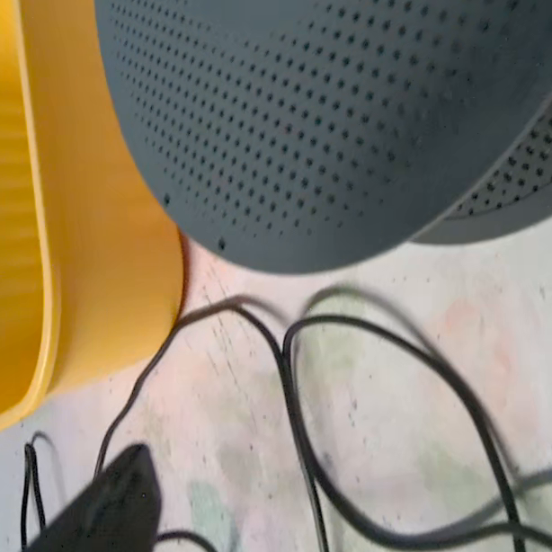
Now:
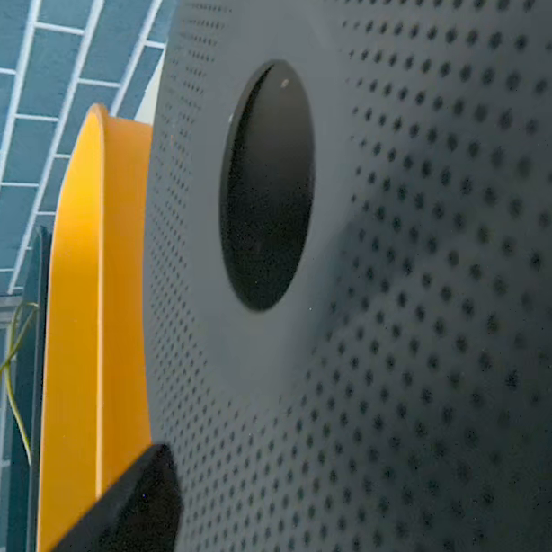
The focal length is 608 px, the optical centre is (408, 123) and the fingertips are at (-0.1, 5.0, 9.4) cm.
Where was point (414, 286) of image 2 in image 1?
out of view
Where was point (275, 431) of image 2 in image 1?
[294, 49]
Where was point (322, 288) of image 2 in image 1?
out of view
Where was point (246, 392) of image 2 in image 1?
[257, 32]
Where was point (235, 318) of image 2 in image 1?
out of view
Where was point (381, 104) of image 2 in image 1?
out of view
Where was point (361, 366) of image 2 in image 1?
out of view
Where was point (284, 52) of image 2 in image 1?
out of view
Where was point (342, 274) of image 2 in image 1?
out of view
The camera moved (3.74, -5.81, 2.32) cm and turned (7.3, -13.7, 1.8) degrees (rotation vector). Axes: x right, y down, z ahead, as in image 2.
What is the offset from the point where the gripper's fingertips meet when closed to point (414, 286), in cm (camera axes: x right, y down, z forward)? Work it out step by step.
Same point in image 1: out of view, so can't triangulate
Depth ≈ 8.9 cm
Right of the camera ≈ 0.1 cm
Down from the camera ≈ 2.2 cm
From the fingertips = (right, down, depth) - fingertips = (0.1, 2.2, 8.9) - (-0.1, 5.0, 9.4) = (0.2, -2.8, -0.5) cm
Would the fingertips close on that exact spot? no
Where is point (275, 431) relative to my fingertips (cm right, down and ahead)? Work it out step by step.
Same point in image 1: (294, 49)
Lens distortion: small, but non-square pixels can throw off triangulation
Depth ≈ 12.0 cm
Right of the camera ≈ -2.6 cm
Down from the camera ≈ 5.7 cm
From the fingertips = (right, down, depth) - fingertips = (-2.6, 5.7, 12.0) - (-0.1, 5.0, 9.4) = (-2.5, 0.7, 2.6) cm
Would the fingertips close on that exact spot? no
